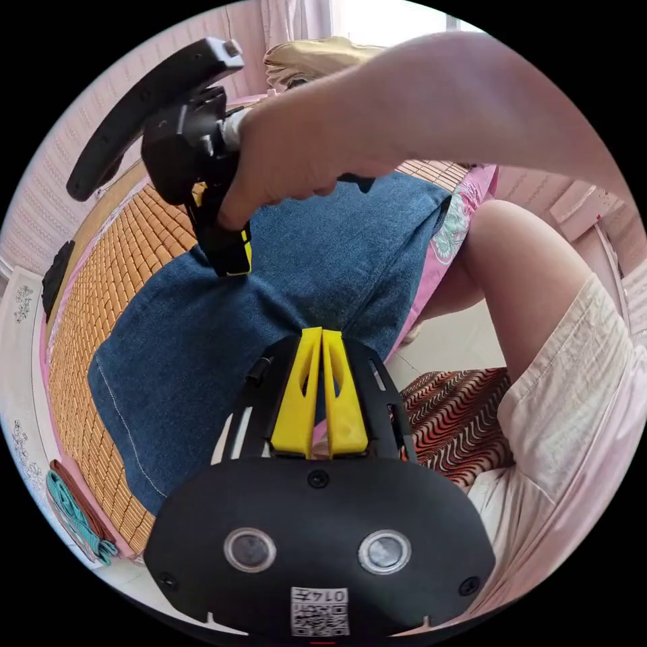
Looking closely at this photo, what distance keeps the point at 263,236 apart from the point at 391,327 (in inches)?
7.64

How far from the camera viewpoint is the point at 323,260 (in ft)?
0.679

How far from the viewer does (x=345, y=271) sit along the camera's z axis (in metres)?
0.201

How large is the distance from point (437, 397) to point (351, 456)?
465 millimetres

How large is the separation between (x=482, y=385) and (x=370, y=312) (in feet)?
1.089

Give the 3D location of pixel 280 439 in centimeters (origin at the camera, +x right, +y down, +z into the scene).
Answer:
(-1.7, 4.0, 6.1)

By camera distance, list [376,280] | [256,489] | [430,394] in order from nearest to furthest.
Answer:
[256,489]
[376,280]
[430,394]

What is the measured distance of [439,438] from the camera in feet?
0.921

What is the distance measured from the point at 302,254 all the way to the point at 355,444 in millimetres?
202

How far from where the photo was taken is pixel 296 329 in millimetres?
183

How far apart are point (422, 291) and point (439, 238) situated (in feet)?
0.311

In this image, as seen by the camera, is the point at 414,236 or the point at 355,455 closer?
the point at 355,455

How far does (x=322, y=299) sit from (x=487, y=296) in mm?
309

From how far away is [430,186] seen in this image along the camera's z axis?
236mm

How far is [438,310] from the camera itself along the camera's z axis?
453 millimetres

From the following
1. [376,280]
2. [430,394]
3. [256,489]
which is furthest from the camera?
[430,394]

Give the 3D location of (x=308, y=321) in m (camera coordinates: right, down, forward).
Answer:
(-0.019, -0.007, 0.185)

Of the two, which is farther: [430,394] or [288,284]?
[430,394]

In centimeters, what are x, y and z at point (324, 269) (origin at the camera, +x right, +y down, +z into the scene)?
(-0.3, -6.7, 20.3)

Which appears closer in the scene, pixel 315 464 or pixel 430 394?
pixel 315 464

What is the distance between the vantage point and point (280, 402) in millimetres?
75

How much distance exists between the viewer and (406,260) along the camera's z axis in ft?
0.662

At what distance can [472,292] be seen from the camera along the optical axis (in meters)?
0.351
